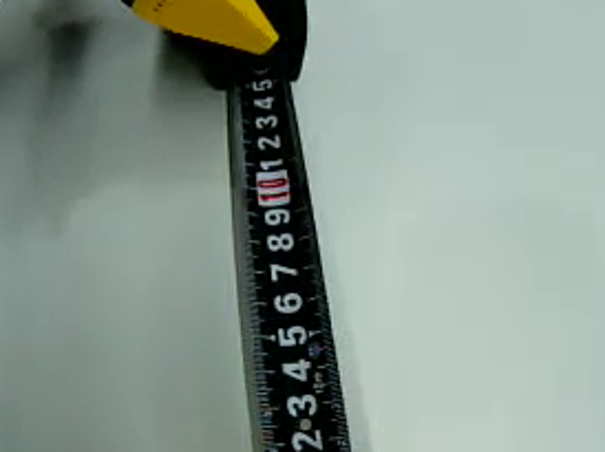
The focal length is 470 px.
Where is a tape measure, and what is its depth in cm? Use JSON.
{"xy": [292, 360], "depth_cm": 11.9}
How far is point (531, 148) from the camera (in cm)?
17.0
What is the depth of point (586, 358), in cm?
13.8
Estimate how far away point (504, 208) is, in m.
0.160
